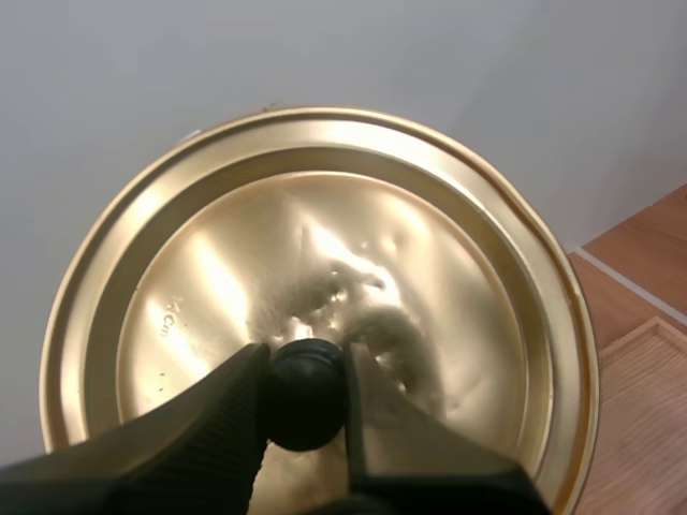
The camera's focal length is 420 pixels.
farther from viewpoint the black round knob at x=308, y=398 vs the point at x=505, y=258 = point at x=505, y=258
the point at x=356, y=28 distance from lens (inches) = 12.8
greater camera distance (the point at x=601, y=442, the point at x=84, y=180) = point at x=601, y=442
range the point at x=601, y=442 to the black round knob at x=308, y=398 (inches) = 18.1
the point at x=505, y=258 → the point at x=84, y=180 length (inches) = 11.9
